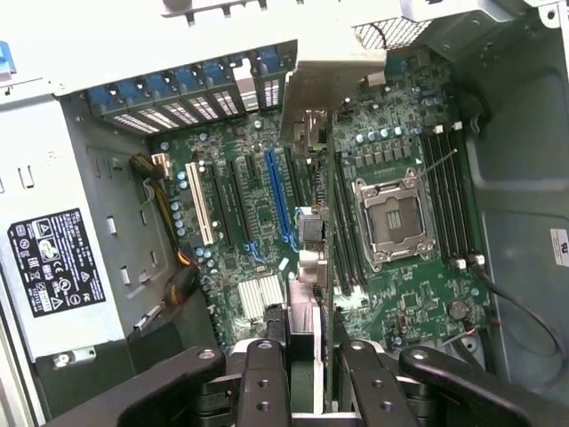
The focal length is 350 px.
- how far is the processor socket near [392, 218] from the spot at [384, 396] in real life
Reply in plain English.
- Best guess: 12.3 inches.
- What's the distance from my viewpoint to the spot at [117, 284]? Reply in plain English.
- Estimated at 9.6 inches.
- Is the spot at [215, 178] in front of the spot at [384, 396], as seen from the camera? Reply YES or NO.
- NO
- So how far away from us is the processor socket near [392, 218] in this picture? Reply in plain English.
- Maybe 14.8 inches.
- what depth is the spot at [318, 117] at
Reply in plain English.
- Roughly 4.9 inches.
- Depth to the spot at [228, 270], please. Reply in plain English.
- The spot at [228, 270] sits about 14.9 inches away.
- the depth at the spot at [252, 165]? Reply in plain English.
- Roughly 14.3 inches from the viewpoint.
